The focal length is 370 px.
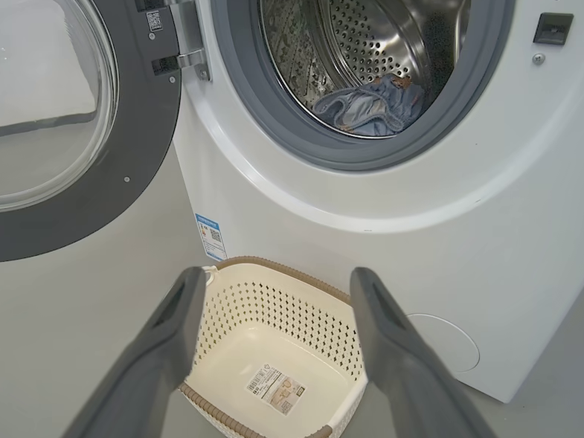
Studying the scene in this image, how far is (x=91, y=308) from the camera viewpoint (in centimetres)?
65.6

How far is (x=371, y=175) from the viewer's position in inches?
16.62

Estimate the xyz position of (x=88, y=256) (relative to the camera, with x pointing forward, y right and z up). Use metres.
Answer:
(0.779, -0.453, -0.085)

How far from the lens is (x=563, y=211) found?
0.306 metres

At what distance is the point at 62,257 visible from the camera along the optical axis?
30.78 inches

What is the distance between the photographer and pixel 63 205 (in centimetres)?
43.4

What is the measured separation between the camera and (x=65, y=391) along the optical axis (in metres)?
0.520

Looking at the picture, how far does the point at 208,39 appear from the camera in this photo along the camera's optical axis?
449 mm

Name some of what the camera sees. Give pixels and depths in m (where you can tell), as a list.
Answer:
- steel hinge [194, 26]: 0.438 m
- perforated steel drum [379, 34]: 0.649 m
- grey rubber ring [248, 71]

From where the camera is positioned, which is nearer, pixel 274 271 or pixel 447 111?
pixel 447 111

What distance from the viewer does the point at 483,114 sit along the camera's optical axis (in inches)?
12.62

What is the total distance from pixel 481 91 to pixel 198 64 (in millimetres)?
338

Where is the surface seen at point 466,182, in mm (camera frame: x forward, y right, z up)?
(357, 164, 34)

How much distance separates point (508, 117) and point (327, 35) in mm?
459

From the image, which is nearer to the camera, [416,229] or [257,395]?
[416,229]

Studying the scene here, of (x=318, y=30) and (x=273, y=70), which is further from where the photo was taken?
(x=318, y=30)

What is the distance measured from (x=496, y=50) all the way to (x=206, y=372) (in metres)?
0.523

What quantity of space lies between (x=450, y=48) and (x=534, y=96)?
1.203 feet
